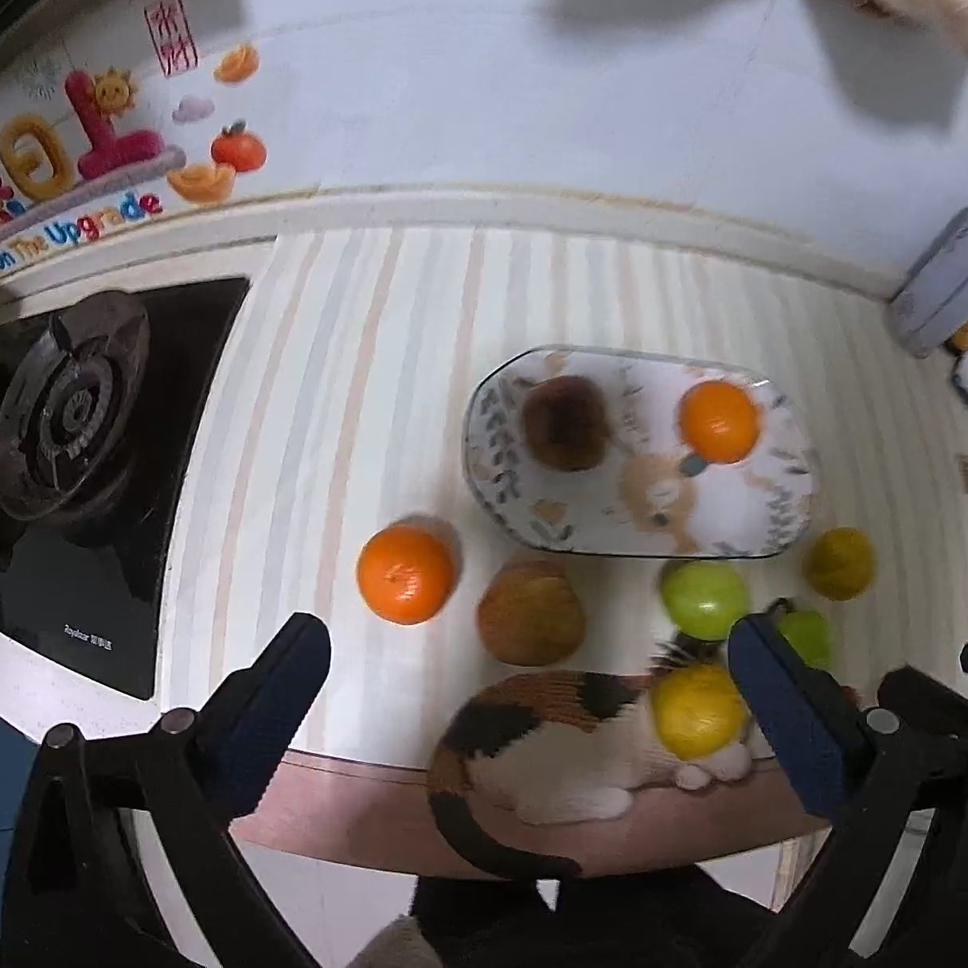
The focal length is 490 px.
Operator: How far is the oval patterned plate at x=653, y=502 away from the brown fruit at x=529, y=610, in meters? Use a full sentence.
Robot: Measured point to point, the oval patterned plate at x=653, y=502 and the brown fruit at x=529, y=610 are 0.132 m apart.
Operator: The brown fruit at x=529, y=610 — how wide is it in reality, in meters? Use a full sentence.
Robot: The true width of the brown fruit at x=529, y=610 is 0.063 m.
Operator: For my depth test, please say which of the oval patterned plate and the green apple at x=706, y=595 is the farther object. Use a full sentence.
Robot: From the camera's viewpoint, the farther of the oval patterned plate and the green apple at x=706, y=595 is the oval patterned plate.
